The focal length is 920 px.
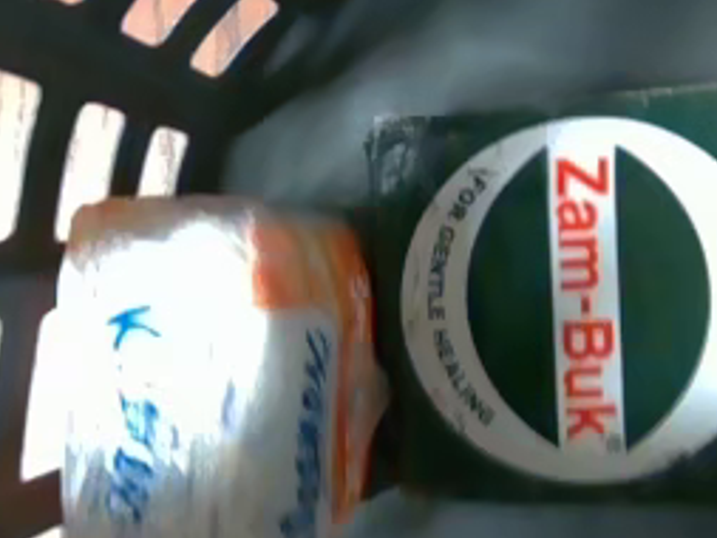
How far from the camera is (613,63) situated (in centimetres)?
16.5

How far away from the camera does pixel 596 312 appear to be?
0.157m

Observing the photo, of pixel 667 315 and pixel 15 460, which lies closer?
pixel 15 460

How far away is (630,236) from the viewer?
0.512ft

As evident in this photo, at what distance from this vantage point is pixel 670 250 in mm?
156

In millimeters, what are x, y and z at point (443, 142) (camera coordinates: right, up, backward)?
(14, 21, -160)

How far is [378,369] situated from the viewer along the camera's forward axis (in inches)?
6.06

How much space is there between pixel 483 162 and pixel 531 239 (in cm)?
1.5

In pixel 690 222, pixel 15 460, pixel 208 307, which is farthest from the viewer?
pixel 690 222

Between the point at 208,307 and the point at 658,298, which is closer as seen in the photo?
the point at 208,307

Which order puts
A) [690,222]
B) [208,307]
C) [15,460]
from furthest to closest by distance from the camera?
[690,222]
[15,460]
[208,307]

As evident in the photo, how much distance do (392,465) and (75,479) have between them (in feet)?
0.239

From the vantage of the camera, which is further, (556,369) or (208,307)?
(556,369)

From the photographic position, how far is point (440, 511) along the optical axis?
0.173 meters

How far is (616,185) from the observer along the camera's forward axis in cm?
15.6

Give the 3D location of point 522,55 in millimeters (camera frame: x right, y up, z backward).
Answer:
(28, 37, -167)

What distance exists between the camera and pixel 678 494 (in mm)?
157

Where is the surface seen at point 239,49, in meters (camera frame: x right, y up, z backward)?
(-0.021, 0.039, -0.164)

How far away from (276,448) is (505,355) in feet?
0.216

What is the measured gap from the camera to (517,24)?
166 mm
